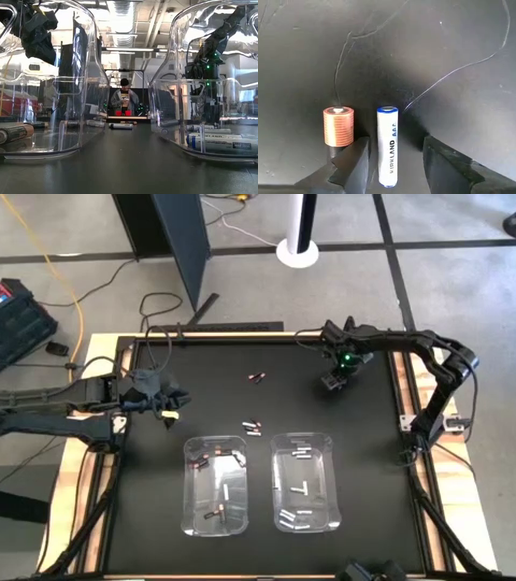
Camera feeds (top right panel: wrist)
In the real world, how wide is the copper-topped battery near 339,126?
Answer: 1.3cm.
